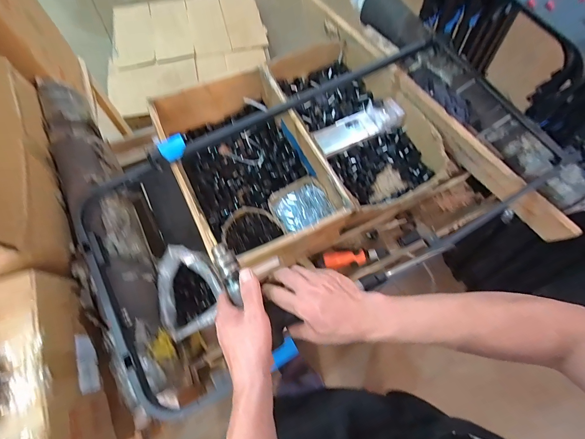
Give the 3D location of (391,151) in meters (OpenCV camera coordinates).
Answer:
(0.312, -0.213, 0.915)

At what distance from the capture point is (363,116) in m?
0.929

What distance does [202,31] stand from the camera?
2025mm

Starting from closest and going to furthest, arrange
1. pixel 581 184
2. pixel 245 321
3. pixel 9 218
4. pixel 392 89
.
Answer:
pixel 245 321 → pixel 9 218 → pixel 581 184 → pixel 392 89

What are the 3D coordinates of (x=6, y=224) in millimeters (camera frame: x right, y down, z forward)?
(-484, 8, 493)

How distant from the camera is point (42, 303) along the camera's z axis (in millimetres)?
509

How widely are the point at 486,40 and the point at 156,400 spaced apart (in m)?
1.687

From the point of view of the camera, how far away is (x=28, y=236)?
53.2 cm

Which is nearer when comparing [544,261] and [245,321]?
[245,321]

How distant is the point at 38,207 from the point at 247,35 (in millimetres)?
1883

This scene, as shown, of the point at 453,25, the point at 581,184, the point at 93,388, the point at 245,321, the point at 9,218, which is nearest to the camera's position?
the point at 245,321

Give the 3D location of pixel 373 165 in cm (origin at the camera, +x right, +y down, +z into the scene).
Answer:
(25.2, -16.7, 90.7)

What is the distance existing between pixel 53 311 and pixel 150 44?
6.612ft

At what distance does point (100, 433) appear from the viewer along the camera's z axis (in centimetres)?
54.5

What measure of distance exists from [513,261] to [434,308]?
44.29 inches

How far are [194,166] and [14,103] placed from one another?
40.1 cm

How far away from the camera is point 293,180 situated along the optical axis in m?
0.876

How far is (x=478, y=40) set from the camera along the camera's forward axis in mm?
1210

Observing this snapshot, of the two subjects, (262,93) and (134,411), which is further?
(262,93)

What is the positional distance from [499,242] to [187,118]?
1.292 meters

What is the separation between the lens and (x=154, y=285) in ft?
2.046

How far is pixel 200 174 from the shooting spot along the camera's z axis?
86.8 cm

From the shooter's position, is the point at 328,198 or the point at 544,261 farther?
the point at 544,261
